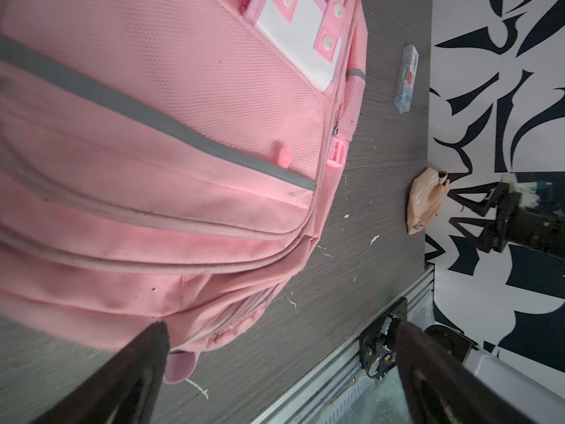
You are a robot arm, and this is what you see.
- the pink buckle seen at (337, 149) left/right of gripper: right
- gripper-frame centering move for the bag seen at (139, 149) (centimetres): left 8; up 5
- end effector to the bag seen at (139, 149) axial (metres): 0.07
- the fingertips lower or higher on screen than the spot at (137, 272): lower
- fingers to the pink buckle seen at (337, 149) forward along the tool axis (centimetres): 23
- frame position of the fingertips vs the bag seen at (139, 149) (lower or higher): lower
